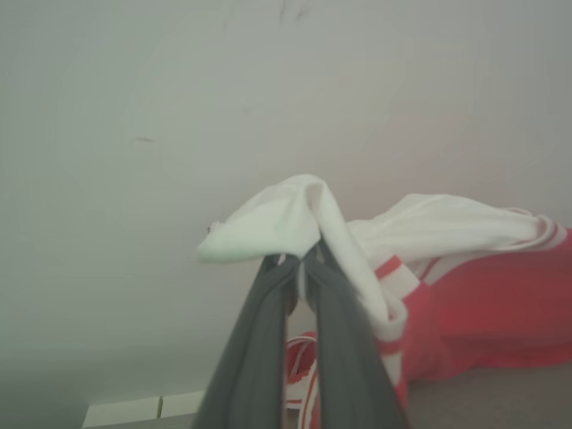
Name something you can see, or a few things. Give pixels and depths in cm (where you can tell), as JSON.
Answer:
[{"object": "pale wall", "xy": [112, 119], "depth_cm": 22.8}, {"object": "garment", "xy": [529, 286]}]

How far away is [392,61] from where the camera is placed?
0.213 m

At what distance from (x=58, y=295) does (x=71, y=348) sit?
0.320ft

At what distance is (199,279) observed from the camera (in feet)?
1.033

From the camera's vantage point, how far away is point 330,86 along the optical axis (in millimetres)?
221

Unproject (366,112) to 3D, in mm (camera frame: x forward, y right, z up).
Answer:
(232, 66, 84)

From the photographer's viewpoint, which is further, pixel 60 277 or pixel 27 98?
pixel 60 277

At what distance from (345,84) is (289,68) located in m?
0.045

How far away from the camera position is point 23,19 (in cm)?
19.3

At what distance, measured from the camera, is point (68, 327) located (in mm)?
344

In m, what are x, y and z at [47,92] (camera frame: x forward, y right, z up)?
(0.216, -0.171, 0.088)

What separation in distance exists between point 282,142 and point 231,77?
0.201 feet

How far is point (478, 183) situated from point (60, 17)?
36.2cm

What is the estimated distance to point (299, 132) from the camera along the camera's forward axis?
0.238 meters

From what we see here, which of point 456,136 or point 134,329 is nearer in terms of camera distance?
point 456,136

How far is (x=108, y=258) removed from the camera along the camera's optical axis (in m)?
0.290

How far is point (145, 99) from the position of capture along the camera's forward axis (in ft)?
0.726

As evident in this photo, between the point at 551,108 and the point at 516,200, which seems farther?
the point at 516,200
